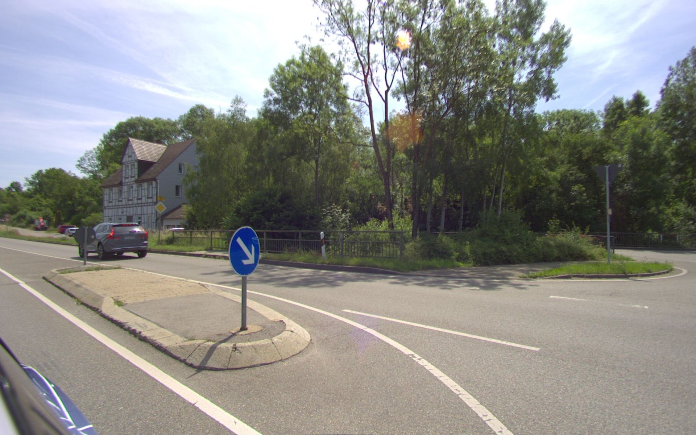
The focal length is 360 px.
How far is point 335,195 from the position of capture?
3116 cm

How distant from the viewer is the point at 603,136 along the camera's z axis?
33890 mm

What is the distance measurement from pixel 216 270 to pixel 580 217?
29248 millimetres

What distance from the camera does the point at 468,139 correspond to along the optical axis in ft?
64.9

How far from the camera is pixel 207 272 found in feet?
38.1

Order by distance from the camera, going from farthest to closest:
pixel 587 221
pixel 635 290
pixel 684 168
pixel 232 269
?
pixel 684 168 → pixel 587 221 → pixel 232 269 → pixel 635 290

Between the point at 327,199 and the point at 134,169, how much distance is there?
34.2 m

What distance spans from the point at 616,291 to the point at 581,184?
27.5 metres

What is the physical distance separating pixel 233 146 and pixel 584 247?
85.1 feet

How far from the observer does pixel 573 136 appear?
109 ft

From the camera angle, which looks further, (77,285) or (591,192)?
(591,192)

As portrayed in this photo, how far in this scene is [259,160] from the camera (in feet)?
106

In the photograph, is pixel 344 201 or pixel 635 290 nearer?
pixel 635 290

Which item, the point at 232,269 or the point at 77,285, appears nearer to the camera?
the point at 77,285

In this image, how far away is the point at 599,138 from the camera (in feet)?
105

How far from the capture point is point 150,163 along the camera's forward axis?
169 feet

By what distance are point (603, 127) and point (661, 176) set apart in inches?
499

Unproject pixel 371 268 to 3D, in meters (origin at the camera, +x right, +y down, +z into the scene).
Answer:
(0.90, 1.57, 11.15)

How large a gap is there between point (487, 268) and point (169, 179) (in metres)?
46.2

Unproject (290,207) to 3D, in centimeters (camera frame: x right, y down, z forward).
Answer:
(-322, -51, 2252)

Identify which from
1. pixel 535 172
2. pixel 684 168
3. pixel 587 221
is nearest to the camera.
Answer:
pixel 535 172

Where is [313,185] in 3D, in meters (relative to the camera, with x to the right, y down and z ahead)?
(-2.43, -2.47, 30.03)

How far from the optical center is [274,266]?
43.2 feet
